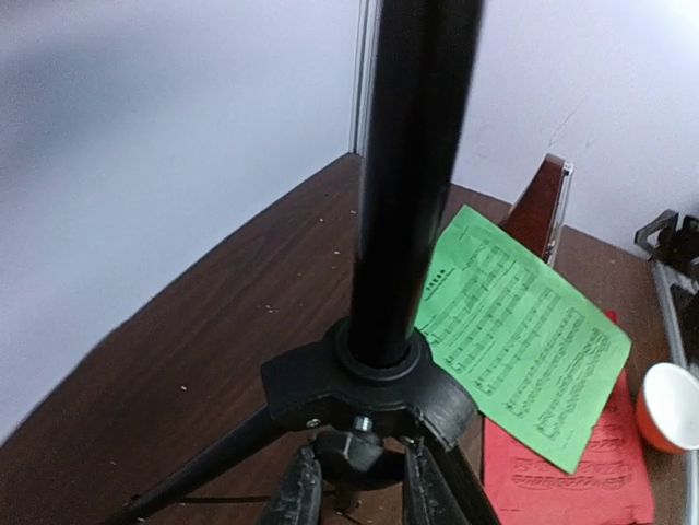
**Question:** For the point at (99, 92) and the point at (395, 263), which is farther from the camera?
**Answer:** the point at (99, 92)

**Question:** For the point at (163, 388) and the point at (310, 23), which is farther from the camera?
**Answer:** the point at (310, 23)

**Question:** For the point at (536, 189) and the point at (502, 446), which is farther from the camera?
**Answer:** the point at (536, 189)

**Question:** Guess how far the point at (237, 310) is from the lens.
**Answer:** 43.1 centimeters

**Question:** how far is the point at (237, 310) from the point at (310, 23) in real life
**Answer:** 47.7 centimeters

